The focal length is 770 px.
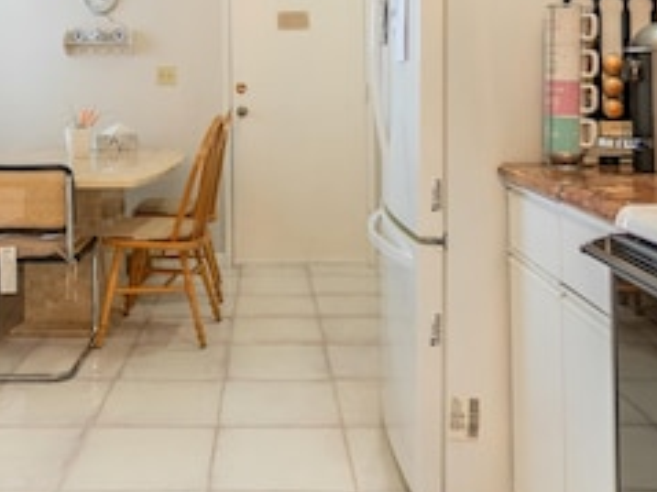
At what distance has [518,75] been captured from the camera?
1798 mm

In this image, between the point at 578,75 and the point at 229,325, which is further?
the point at 229,325

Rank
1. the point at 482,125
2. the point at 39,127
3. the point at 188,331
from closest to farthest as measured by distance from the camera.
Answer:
the point at 482,125
the point at 188,331
the point at 39,127

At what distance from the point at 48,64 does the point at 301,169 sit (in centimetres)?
167

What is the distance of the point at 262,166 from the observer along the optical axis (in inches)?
186

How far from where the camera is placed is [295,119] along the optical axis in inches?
184

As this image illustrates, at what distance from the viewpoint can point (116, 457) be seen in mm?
2292

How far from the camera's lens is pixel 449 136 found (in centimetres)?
181

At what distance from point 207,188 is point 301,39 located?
152 centimetres

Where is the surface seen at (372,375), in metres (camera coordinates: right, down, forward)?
(0.15, 0.46, 3.01)

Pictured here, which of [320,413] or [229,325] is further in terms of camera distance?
[229,325]

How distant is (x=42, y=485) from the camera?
6.95 ft

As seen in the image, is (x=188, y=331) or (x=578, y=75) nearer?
(x=578, y=75)

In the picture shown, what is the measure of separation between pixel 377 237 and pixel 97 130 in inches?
94.4

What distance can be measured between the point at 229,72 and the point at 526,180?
3.22 m

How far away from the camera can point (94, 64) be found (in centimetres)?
447

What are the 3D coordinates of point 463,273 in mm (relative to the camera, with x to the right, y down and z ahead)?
(307, 53, 1869)

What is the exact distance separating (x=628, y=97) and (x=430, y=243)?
555 mm

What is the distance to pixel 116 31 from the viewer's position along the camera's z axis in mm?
4408

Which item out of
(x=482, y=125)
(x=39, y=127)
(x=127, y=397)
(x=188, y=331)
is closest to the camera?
(x=482, y=125)

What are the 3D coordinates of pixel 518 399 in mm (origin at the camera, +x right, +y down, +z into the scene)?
(418, 334, 1854)

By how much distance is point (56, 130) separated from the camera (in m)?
4.56

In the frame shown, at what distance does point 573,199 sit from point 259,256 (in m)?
3.49
